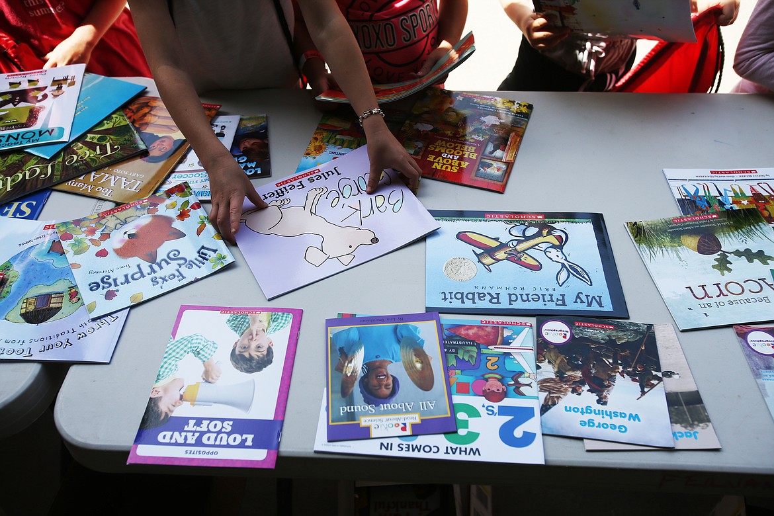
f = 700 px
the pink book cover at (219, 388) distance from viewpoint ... 76.1 cm
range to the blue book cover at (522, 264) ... 86.5 cm
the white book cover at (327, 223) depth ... 91.6 cm
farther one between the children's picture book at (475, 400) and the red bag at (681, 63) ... the red bag
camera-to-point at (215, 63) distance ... 109.1 cm
